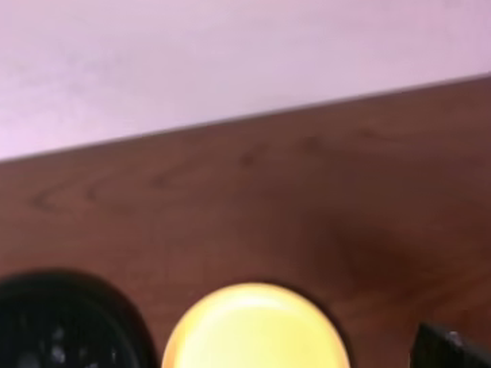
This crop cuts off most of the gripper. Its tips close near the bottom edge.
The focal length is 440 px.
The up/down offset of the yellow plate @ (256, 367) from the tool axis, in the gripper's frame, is 27.1 centimeters down.
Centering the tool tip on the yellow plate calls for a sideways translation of 7.6 centimeters to the right.
